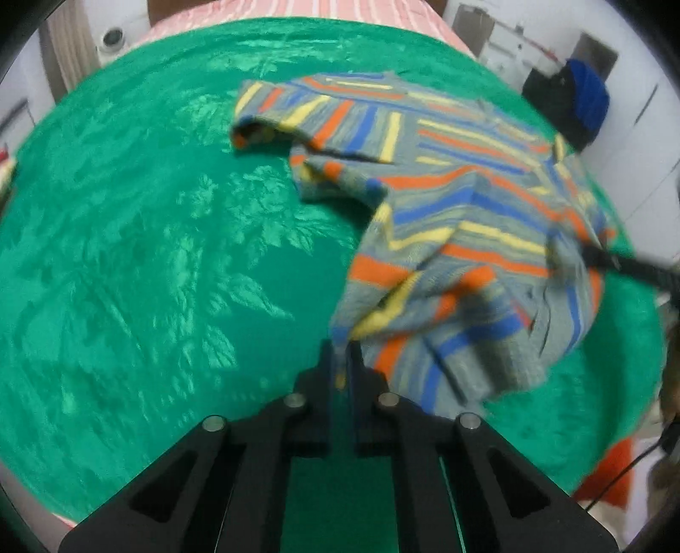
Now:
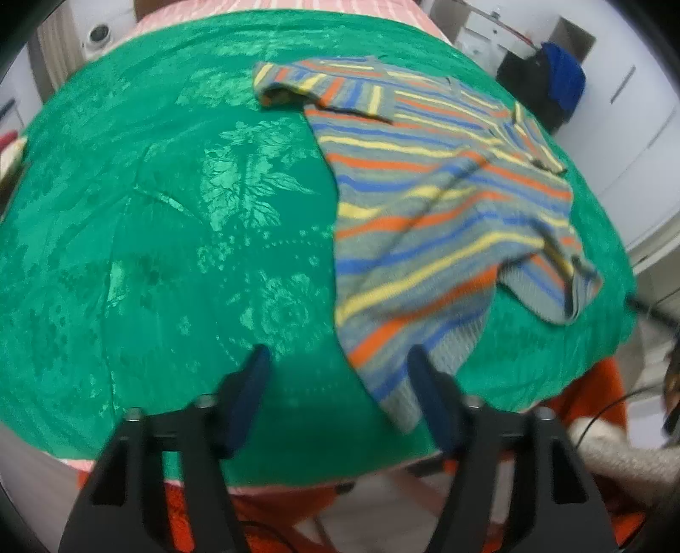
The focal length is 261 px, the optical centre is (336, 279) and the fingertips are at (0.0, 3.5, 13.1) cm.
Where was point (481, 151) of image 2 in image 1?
[525, 207]
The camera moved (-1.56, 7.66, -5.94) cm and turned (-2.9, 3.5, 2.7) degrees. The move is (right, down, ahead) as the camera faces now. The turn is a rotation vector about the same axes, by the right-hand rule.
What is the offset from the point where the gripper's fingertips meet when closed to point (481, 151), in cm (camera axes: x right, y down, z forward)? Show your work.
Match in image 1: (525, 207)
Lens distortion: too large to triangulate
Depth by eye ≈ 23.4 cm
Right of the camera ≈ 16.3 cm
Down from the camera ≈ -14.4 cm
Offset = (right, down, depth) − fingertips = (16.3, -14.4, 23.4) − (0.0, 3.5, 13.1) = (16.3, -17.9, 10.3) cm
Would the fingertips close on that exact spot? no
